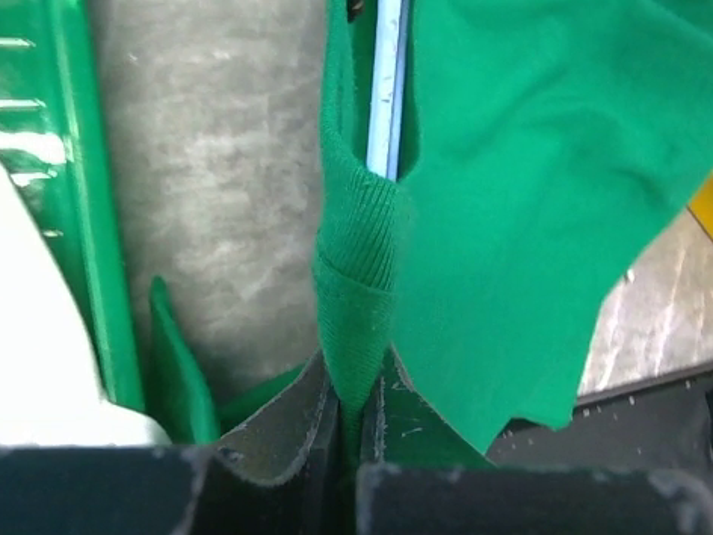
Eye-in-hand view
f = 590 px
<question>For this image, determine the depth of point (441, 368). [centimeters] Number only.</question>
<answer>30.9</answer>
<question>Say how far point (61, 333) is from point (600, 203). [centimeters] Number only.</question>
<answer>28.1</answer>
<question>Estimate the real-world distance between point (441, 368) and point (538, 274). [centimeters] Number only.</question>
<answer>7.9</answer>
<question>Point (237, 328) and point (496, 126): distance? [centimeters] Number only.</question>
<answer>16.9</answer>
